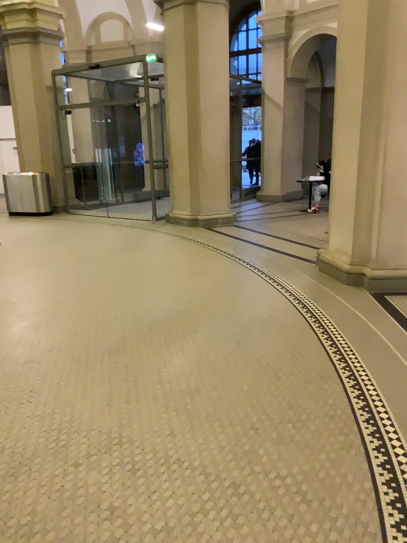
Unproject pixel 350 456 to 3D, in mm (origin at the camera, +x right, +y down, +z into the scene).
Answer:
(731, 946, 2232)

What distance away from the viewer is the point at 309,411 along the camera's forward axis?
2.62 meters

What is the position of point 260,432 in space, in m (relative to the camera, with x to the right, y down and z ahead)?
(0.32, 0.91, 2.44)

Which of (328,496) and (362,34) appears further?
(362,34)

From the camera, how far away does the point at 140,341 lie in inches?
143

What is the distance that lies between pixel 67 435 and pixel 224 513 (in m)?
1.00

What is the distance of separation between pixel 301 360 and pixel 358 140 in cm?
259

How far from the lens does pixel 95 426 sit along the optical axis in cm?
253

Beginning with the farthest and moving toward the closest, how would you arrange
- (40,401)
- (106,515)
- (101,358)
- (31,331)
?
(31,331), (101,358), (40,401), (106,515)

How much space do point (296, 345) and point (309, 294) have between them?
124 centimetres

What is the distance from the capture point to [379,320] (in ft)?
12.8

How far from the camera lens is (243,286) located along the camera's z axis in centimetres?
491

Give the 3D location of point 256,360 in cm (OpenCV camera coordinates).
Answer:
(39, 69, 326)

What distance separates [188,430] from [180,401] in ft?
1.00

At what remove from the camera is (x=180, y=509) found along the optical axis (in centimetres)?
195

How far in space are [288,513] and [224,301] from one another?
2.68 m

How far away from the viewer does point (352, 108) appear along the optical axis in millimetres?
4664

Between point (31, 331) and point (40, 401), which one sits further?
point (31, 331)

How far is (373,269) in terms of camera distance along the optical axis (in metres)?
4.77

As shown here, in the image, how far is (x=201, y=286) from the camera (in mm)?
4938

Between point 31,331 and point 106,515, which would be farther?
point 31,331

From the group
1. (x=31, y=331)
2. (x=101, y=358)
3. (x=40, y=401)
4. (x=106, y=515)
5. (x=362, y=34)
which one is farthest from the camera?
(x=362, y=34)

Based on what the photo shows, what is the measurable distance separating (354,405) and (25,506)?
71.6 inches
